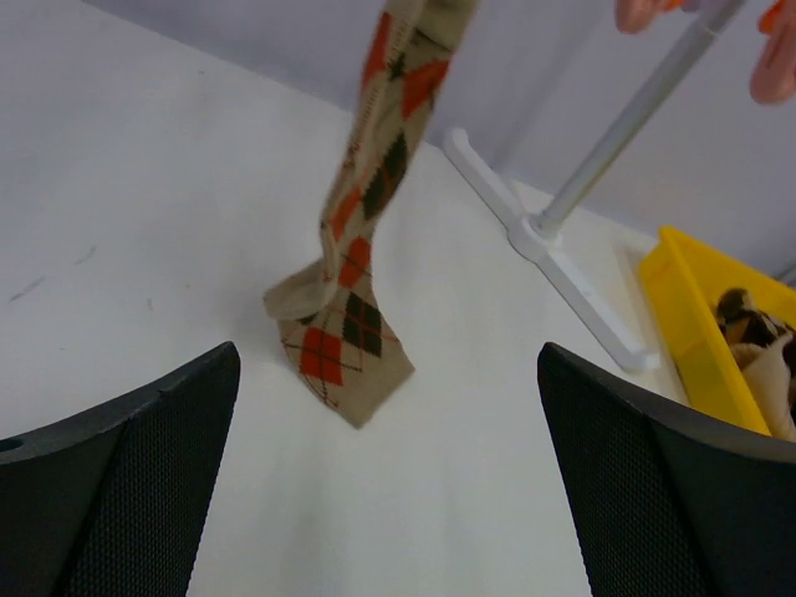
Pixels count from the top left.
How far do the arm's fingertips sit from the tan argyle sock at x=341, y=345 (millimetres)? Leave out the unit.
192

